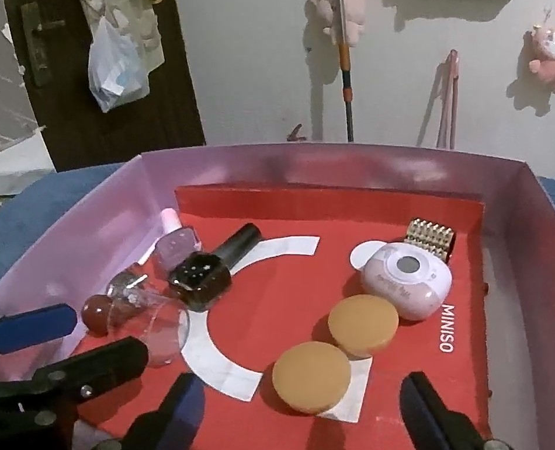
hey which is further back, pixel [60, 86] or pixel [22, 431] Answer: pixel [60, 86]
How much more remote from the camera is pixel [256, 103] than pixel [132, 14] (centimeters)? A rough figure will do. Answer: 47
Estimate, in the real 3D scene, the distance from pixel [60, 86] to pixel [406, 349]. Report lengths in centimeters. A rough figure will do. Answer: 108
If you measured straight from pixel [22, 431] to pixel [233, 117] with a ruler, what would you get (centimeters)? A rough figure will do. Answer: 160
Say whether pixel [56, 112] is located less than 50cm from the camera that shot this. Answer: No
What's the distance to pixel [233, 117] from the camera position (centimeters)? A rough figure will do. Answer: 156
What is the depth value of pixel [406, 349] (centimeters)? A rough figure will do. Answer: 18
